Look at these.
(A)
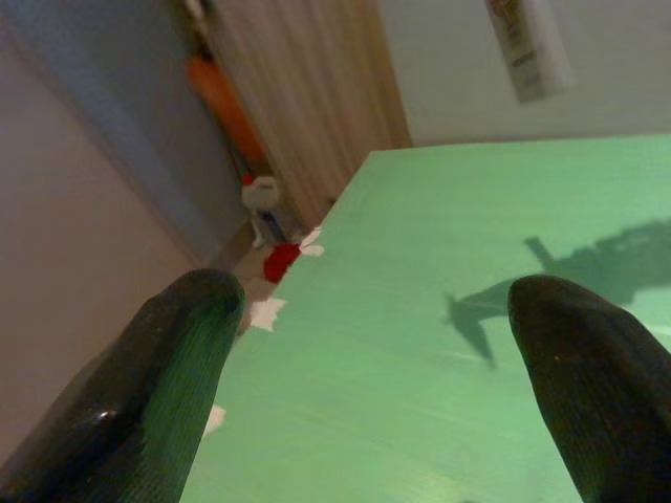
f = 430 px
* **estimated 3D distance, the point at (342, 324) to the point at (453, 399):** 15 centimetres
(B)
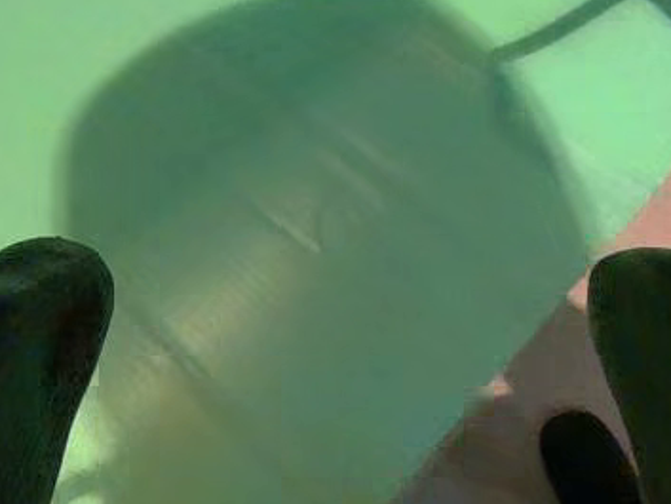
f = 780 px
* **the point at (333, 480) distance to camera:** 20 centimetres
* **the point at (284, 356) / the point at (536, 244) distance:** 8 centimetres
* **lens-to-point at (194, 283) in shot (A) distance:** 9 centimetres
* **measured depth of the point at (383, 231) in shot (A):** 55 centimetres
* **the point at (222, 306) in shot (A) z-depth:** 9 centimetres
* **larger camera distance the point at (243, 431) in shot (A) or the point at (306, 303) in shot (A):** the point at (306, 303) in shot (A)
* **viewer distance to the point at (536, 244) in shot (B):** 22 centimetres
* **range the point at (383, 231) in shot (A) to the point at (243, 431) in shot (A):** 29 centimetres
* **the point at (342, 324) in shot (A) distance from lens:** 46 centimetres
